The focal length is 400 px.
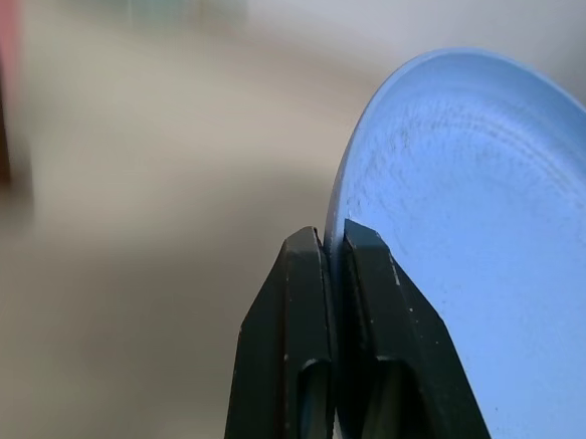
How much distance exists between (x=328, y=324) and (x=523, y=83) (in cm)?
16.6

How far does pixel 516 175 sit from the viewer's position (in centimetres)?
17.5

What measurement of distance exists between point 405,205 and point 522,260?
0.061m

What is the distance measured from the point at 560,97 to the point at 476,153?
61 mm

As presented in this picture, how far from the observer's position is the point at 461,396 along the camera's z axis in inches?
2.33

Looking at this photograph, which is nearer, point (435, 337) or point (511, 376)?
point (435, 337)

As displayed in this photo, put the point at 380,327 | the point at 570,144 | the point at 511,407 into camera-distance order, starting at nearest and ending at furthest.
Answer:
1. the point at 380,327
2. the point at 511,407
3. the point at 570,144

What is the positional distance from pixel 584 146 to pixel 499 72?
6.7 cm

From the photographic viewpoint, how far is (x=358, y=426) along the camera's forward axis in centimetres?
6.7

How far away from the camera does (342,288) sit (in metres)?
0.078

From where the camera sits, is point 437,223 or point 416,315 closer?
point 416,315

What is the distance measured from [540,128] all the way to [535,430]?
0.436 feet

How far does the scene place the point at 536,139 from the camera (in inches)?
7.38

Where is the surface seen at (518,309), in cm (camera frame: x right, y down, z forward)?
(8.0, 3.2, 14.2)

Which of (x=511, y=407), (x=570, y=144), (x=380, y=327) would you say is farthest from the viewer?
(x=570, y=144)

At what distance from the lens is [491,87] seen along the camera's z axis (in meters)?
0.170

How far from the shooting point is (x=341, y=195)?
89mm

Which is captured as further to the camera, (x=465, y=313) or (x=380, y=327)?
(x=465, y=313)

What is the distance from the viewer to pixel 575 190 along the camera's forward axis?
19.5cm

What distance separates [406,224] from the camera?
0.426ft

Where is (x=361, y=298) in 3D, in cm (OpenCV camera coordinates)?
(1.2, 1.4, 7.0)

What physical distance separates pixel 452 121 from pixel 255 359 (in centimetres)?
13.6

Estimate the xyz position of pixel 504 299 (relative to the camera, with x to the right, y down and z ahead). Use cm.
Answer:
(7.4, 2.8, 14.1)
